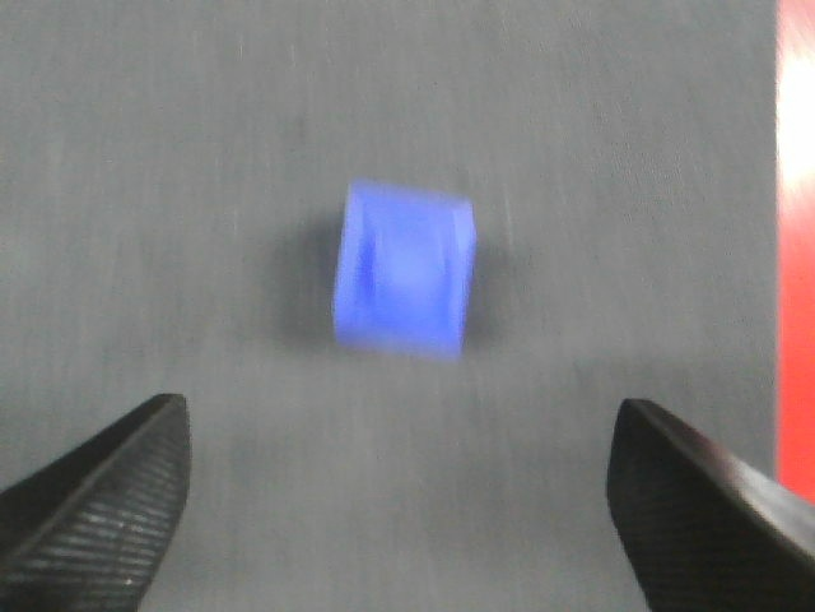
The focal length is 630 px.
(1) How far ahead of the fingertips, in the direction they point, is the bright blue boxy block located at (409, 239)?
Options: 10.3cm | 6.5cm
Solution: 10.3cm
